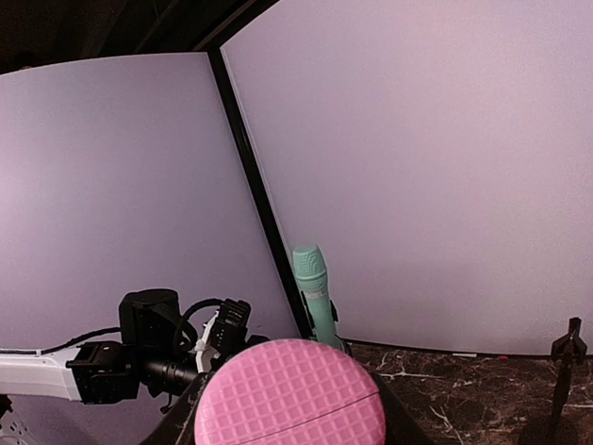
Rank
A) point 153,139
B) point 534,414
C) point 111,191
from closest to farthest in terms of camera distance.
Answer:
point 534,414, point 111,191, point 153,139

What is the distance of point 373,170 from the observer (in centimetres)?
69.3

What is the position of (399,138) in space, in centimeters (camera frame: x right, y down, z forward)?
(21.2, -17.3, 62.7)

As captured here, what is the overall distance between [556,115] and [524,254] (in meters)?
0.271

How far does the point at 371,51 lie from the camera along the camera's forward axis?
1.939 ft

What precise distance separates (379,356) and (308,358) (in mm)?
796

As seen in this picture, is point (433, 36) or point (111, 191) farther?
point (111, 191)

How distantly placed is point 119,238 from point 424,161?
667 mm

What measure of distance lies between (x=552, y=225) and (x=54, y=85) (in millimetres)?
1064

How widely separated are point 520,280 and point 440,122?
35.9 centimetres

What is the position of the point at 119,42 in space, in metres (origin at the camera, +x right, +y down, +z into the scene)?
(-1.798, -1.847, 2.608)

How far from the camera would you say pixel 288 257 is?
96.8cm

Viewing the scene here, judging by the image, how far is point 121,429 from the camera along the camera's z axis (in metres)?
0.559

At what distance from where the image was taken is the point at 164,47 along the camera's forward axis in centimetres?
305.4

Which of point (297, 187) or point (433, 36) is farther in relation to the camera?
point (297, 187)

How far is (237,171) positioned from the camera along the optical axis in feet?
2.957

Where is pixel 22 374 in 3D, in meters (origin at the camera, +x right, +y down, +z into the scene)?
(-0.332, 0.186, 0.262)

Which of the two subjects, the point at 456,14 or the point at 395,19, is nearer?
the point at 456,14

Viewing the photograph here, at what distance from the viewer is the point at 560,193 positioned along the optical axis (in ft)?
1.472

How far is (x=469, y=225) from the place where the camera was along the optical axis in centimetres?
59.1

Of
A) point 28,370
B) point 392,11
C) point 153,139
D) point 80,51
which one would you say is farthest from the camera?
point 80,51

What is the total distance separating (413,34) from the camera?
52.4 cm

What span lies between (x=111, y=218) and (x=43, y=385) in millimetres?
425
